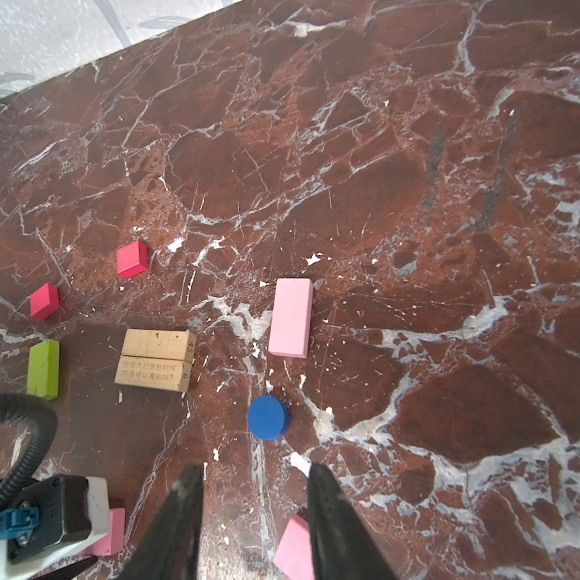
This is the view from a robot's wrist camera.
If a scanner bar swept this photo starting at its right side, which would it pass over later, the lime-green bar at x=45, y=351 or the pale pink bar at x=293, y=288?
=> the lime-green bar
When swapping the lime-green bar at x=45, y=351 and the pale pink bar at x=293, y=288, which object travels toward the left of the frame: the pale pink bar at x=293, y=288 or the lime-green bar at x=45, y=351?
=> the pale pink bar
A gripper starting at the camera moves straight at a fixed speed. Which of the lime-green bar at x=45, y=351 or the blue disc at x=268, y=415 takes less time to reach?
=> the blue disc
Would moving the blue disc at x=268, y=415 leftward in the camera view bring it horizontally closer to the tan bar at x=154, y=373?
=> yes
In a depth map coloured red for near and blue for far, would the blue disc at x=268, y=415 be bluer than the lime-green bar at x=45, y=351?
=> no
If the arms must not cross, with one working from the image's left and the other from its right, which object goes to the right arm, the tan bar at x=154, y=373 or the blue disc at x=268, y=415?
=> the blue disc
